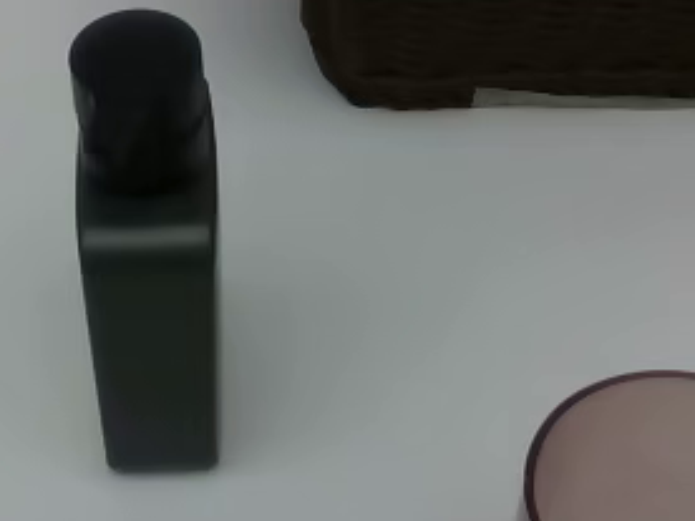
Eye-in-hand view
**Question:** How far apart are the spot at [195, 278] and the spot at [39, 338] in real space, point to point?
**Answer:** about 123mm

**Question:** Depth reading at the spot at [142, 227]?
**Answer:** about 350mm

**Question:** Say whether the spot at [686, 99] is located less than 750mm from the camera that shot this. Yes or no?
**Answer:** yes

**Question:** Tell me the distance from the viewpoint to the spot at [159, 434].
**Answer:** about 412mm

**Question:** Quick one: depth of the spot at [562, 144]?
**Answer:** about 530mm

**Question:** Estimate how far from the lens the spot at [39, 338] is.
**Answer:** about 463mm

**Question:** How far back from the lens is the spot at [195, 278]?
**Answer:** about 357mm

